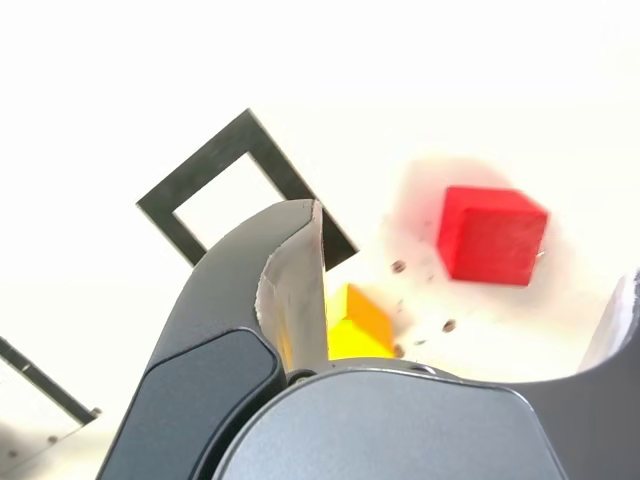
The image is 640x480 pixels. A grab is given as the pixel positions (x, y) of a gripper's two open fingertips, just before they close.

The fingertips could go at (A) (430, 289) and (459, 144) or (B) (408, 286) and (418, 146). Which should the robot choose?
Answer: A

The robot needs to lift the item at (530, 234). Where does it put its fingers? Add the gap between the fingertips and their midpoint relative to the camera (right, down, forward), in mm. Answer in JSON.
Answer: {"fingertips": [[413, 262], [555, 184]], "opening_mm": 84, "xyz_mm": [90, -8, 215]}

